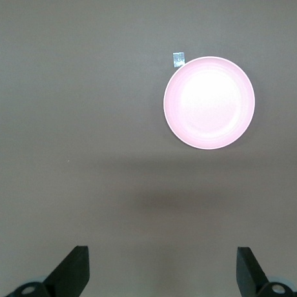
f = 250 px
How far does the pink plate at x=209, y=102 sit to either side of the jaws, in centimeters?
7.6 cm to the right
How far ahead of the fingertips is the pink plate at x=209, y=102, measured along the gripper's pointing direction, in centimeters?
About 40.9 cm
